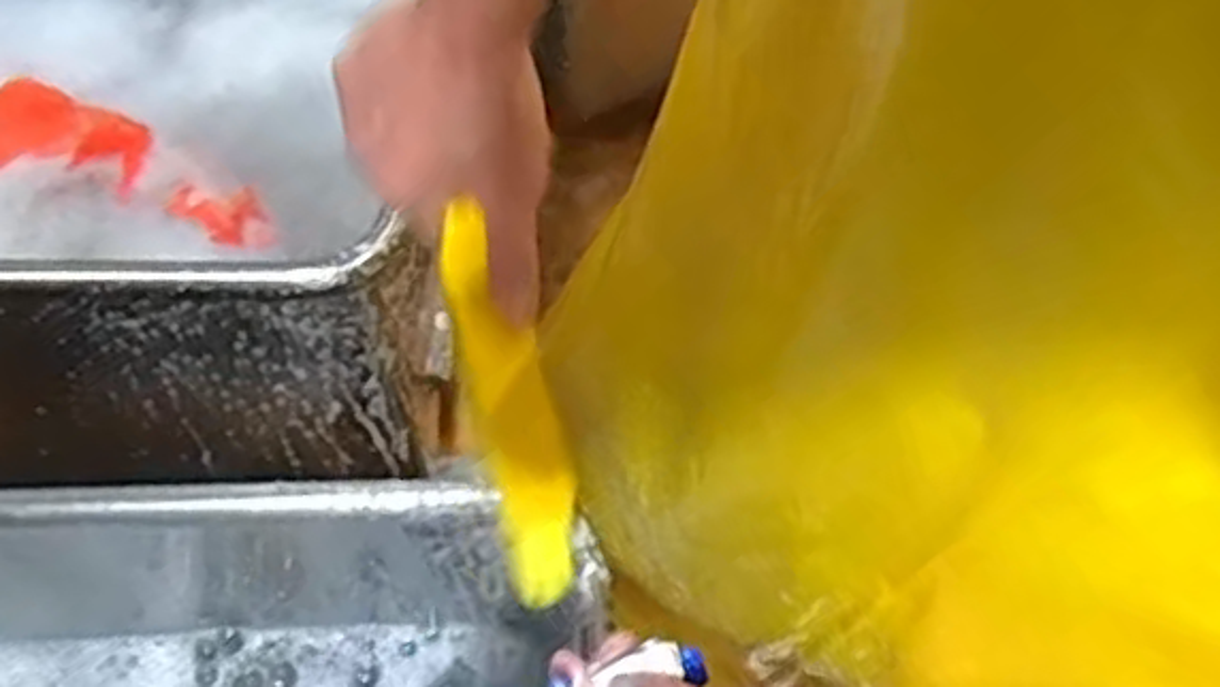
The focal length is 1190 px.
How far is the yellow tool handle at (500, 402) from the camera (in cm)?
57.0
